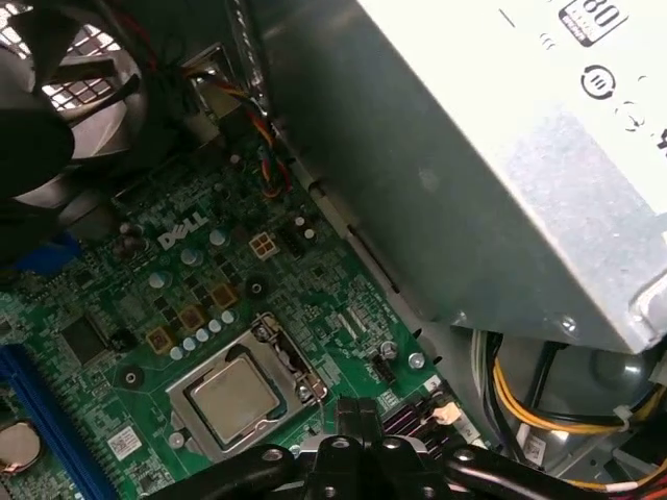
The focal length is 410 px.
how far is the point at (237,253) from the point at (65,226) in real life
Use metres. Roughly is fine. It's about 0.08 m.
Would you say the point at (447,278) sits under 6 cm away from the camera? no
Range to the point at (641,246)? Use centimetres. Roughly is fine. Depth: 7 cm.
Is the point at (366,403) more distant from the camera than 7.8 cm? yes
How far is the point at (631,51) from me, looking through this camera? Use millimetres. It's roughly 74 mm from the lens.
